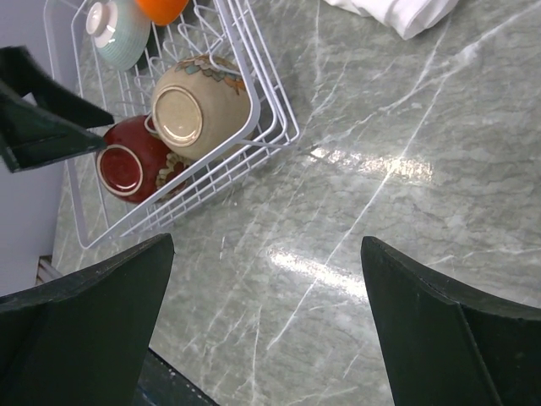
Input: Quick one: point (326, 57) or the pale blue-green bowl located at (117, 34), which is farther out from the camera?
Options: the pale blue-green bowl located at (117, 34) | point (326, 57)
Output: the pale blue-green bowl located at (117, 34)
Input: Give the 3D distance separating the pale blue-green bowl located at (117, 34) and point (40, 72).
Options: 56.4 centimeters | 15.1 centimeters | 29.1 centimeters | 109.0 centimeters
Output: 15.1 centimeters
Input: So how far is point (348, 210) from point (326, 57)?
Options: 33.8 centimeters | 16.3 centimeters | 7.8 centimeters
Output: 16.3 centimeters
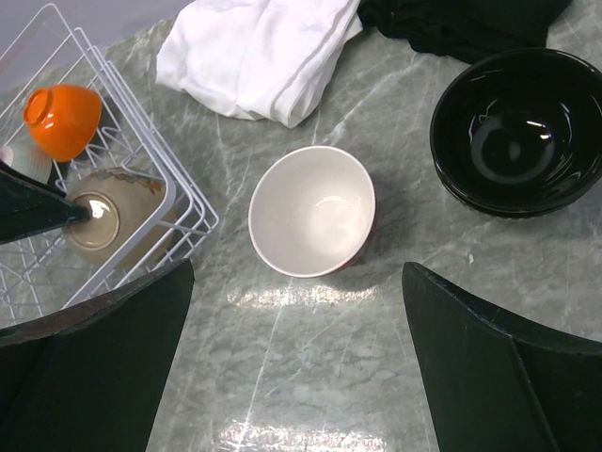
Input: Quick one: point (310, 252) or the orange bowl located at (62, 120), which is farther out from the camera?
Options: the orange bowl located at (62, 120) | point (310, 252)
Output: the orange bowl located at (62, 120)
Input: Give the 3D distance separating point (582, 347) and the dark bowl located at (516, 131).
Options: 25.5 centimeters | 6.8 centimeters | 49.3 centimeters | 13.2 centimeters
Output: 25.5 centimeters
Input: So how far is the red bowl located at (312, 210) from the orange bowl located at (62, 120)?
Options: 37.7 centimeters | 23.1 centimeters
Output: 37.7 centimeters
